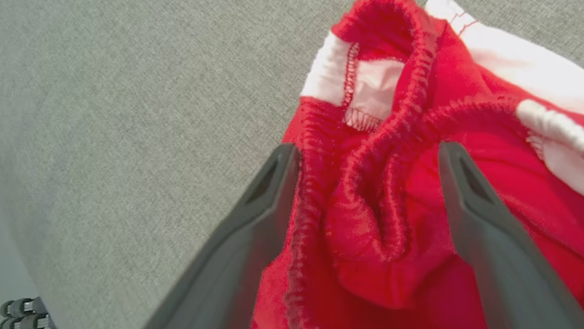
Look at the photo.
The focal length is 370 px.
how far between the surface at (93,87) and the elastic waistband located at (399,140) 18.7 cm
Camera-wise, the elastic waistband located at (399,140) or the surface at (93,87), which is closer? the elastic waistband located at (399,140)
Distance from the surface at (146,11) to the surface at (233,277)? 18.7 cm
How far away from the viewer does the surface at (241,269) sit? 7.3 cm
